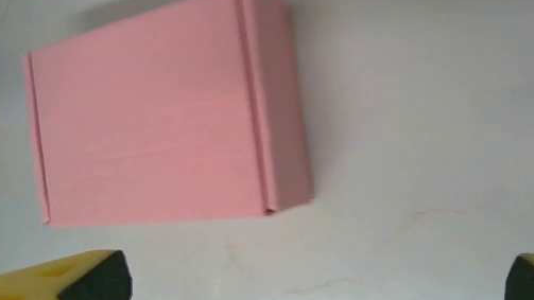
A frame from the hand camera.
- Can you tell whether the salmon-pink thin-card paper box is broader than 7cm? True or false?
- True.
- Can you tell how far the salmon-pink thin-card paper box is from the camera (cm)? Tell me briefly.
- Maybe 19.6cm.
